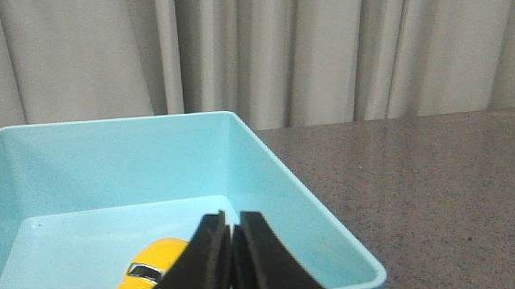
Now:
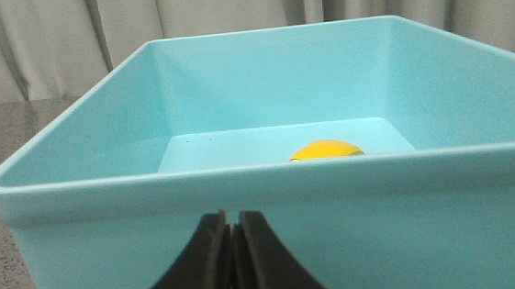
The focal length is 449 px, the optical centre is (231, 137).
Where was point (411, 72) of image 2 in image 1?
[242, 166]
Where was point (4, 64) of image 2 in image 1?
out of view
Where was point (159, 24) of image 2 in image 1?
[15, 88]
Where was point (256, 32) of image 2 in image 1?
[110, 122]
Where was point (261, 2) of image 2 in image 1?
[122, 72]
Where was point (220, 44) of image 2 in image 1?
[75, 132]
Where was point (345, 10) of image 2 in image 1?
[201, 82]
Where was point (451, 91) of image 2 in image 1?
[266, 195]
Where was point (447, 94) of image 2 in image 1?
[263, 196]
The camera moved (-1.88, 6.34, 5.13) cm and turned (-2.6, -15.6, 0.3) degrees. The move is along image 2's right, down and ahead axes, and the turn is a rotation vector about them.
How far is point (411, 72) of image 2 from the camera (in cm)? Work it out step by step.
Match in image 1: (242, 166)
Lens distortion: small
With the camera's turn undone = (242, 166) rotated by (2.6, 15.6, -0.3) degrees = (368, 146)
Parallax in y = 146 − 72 = 74 px
Pixels from centre = 146 − 137 = 9 px
Depth = (focal length × move down − pixels from centre × move ahead) / parallax = (449 × 6.34 − 9 × 5.13) / 74 = (2846.66 − 46.17) / 74 = 2800.49 / 74 = 37.8 cm
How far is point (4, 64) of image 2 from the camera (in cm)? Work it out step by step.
Match in image 1: out of view, so can't triangulate
Depth ≈ 66.5 cm
